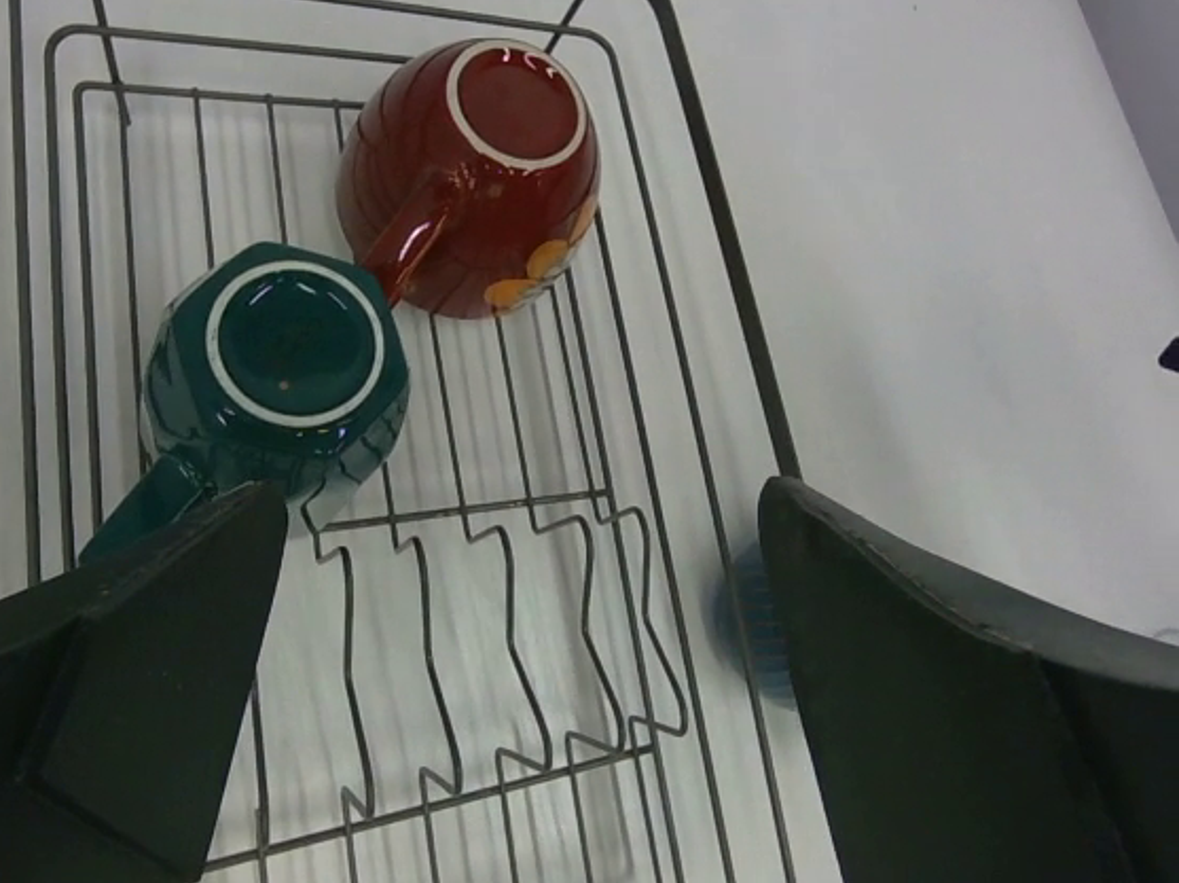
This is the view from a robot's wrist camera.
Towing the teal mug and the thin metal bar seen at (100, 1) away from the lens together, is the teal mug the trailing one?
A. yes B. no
A.
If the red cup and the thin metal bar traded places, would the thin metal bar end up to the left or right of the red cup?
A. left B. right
B.
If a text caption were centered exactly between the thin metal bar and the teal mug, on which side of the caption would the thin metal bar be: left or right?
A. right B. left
B.
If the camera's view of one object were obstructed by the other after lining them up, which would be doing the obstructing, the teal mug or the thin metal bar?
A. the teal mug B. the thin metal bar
A.
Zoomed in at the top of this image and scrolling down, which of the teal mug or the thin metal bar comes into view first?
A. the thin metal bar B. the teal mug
A.
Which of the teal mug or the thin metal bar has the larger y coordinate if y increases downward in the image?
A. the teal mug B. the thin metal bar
A.
